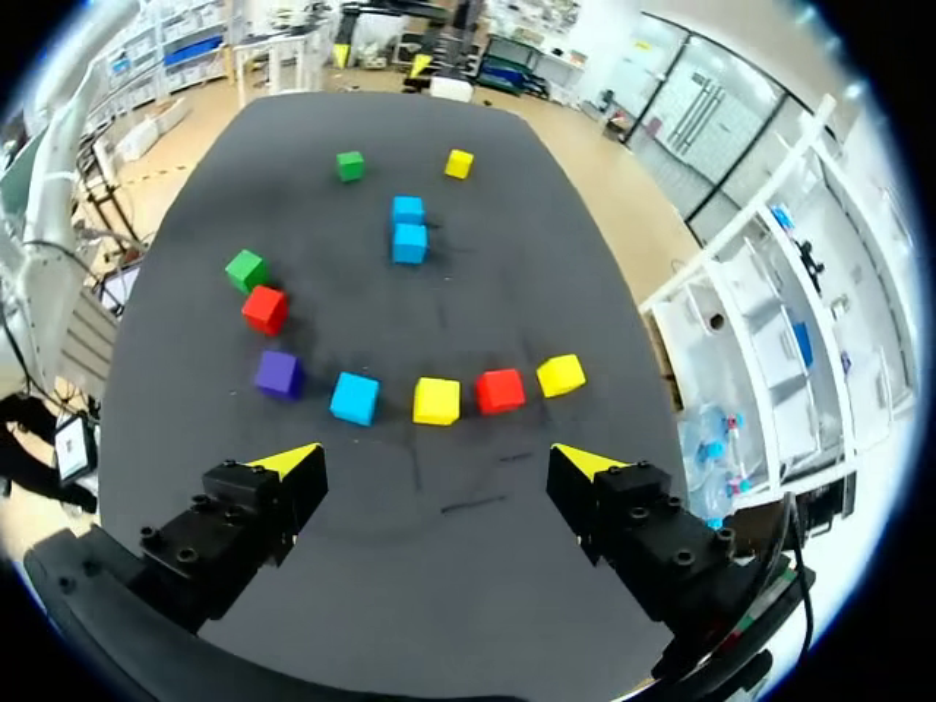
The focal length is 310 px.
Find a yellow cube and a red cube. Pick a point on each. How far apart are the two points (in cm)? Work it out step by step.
Yellow cube: pixel (436, 401), depth ~ 23.4 cm
Red cube: pixel (499, 388), depth ~ 25.1 cm
Difference across the image ~ 5.2 cm
Depth difference = 25.1 - 23.4 = 1.7 cm
Total distance = sqrt(difference across the image**2 + depth difference**2) = sqrt(5.2**2 + 1.7**2) = 5.5 cm
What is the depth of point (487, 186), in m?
0.427
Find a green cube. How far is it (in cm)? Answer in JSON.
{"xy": [244, 271], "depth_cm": 23.9}
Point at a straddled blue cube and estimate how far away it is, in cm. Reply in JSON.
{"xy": [356, 391], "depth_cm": 22.1}
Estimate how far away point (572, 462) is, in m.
0.087
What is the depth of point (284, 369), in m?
0.213
